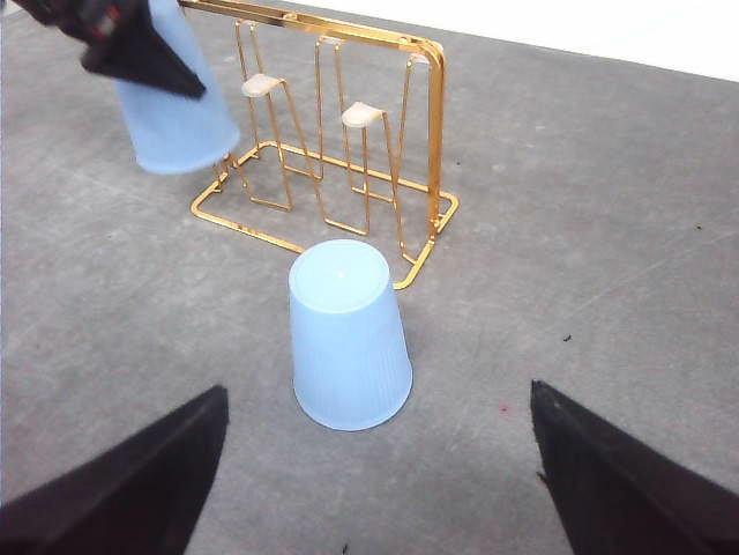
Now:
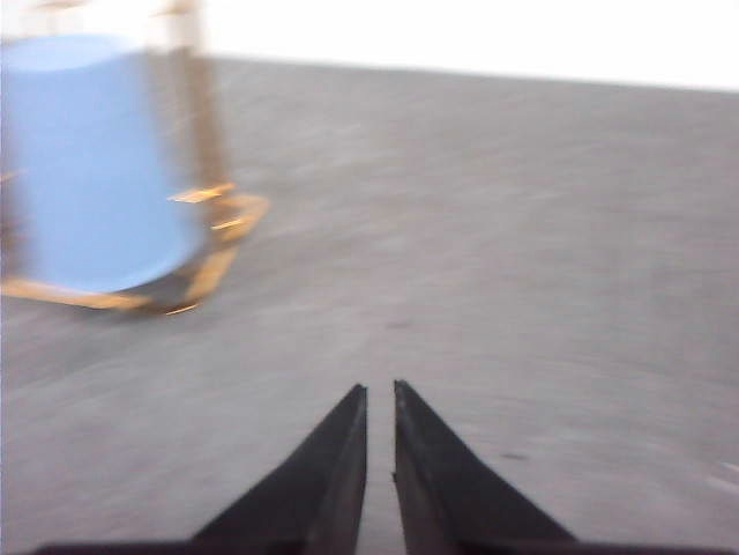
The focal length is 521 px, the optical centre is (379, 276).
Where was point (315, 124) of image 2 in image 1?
[515, 118]
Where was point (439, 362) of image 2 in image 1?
[588, 379]
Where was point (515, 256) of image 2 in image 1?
[680, 294]
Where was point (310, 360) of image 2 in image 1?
[485, 353]
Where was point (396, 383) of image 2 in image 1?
[550, 388]
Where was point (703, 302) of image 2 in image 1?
out of view
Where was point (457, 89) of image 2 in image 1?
[665, 90]
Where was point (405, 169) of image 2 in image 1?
[593, 182]
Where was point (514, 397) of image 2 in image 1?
[646, 424]
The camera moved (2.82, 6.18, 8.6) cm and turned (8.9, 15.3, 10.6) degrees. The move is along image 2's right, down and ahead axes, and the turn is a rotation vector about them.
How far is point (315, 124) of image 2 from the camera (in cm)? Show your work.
Match in image 1: (515, 118)
Lens distortion: small
Without the rotation = (515, 118) rotated by (-8.9, -15.3, -10.6) degrees = (349, 198)
Shift in y = 198 - 124 = 74 px
Pixels from centre = 198 - 276 = -78 px
Depth = (focal length * move down - pixels from centre * move ahead) / shift = (521 * 6.18 - (-78) * 8.6) / 74 = (3219.78 - (-670.8)) / 74 = 3890.58 / 74 = 52.6 cm
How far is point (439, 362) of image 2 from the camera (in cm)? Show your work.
Match in image 1: (588, 379)
Lens distortion: small
Without the rotation = (588, 379) rotated by (-8.9, -15.3, -10.6) degrees = (466, 429)
Shift in y = 429 - 362 = 67 px
Pixels from centre = 429 - 276 = 153 px
Depth = (focal length * move down - pixels from centre * move ahead) / shift = (521 * 6.18 - 153 * 8.6) / 67 = (3219.78 - 1315.8) / 67 = 1903.98 / 67 = 28.4 cm
